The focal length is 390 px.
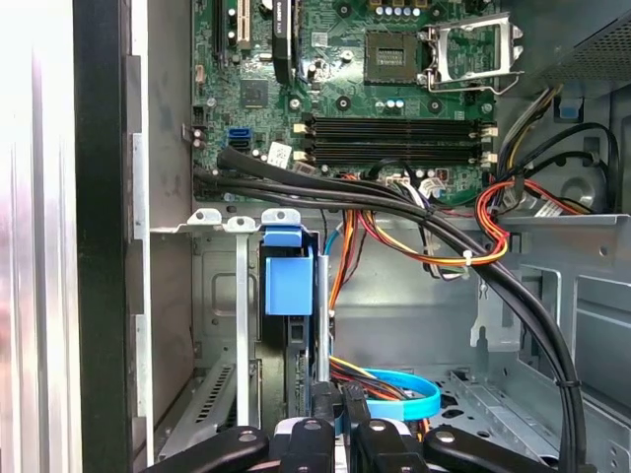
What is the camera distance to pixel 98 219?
0.512ft

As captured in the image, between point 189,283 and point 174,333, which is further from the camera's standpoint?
point 189,283

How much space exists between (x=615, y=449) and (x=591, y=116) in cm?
26.6

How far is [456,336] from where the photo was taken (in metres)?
0.34

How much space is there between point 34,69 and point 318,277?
314mm

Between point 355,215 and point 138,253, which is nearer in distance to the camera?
point 138,253

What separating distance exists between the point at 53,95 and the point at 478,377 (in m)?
0.43

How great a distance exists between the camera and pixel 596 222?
20.4cm

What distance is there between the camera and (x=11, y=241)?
0.32m

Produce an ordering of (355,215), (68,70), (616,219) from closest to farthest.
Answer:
(616,219), (355,215), (68,70)

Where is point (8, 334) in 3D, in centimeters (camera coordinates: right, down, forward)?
(-26.2, 8.0, 32.8)

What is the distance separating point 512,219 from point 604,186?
0.12 m

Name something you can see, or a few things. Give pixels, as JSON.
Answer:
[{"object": "light-blue data cable", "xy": [422, 406]}]

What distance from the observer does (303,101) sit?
0.31m

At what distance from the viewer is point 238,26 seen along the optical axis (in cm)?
29.8

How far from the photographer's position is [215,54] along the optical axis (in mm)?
302

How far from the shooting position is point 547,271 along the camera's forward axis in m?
0.27

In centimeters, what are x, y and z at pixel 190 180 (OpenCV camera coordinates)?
(-10.1, -4.8, 31.3)
